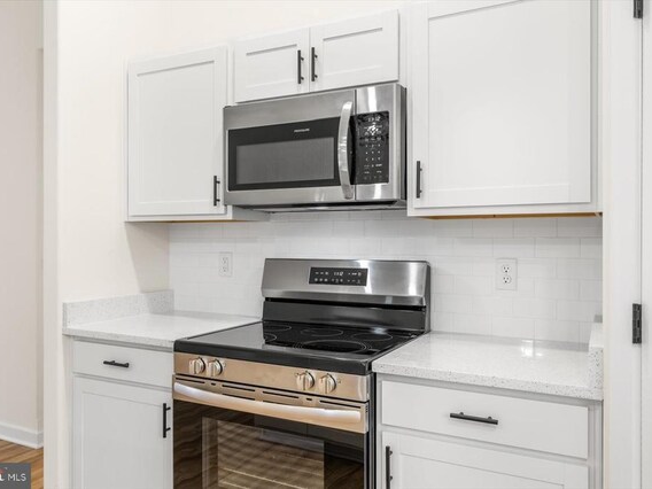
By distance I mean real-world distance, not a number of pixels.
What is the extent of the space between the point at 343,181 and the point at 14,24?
253 centimetres

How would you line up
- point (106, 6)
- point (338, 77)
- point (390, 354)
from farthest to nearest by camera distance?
point (106, 6) > point (338, 77) > point (390, 354)

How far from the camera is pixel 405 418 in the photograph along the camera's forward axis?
170 centimetres

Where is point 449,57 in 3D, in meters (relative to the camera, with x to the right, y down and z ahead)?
(0.42, -0.63, 1.94)

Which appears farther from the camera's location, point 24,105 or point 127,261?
point 24,105

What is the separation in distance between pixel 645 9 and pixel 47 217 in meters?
2.24

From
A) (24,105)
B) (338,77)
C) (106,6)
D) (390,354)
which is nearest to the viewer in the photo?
(390,354)

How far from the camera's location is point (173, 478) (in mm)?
2079

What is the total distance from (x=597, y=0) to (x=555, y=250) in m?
0.83

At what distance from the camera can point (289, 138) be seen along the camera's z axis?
7.22 feet

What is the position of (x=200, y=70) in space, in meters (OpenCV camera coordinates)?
(-0.54, -0.75, 2.44)

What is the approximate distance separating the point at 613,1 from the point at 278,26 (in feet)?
5.25

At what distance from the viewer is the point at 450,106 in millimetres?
1946

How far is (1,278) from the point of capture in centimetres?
346

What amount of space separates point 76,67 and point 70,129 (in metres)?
0.27

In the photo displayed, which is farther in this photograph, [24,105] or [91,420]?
[24,105]

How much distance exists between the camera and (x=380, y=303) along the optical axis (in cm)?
228

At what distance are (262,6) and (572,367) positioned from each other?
2071 millimetres

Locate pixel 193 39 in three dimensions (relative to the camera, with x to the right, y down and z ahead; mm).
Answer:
(-669, -1033, 2877)

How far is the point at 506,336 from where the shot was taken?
215cm

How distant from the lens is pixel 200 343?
201cm

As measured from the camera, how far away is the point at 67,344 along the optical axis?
2422 millimetres
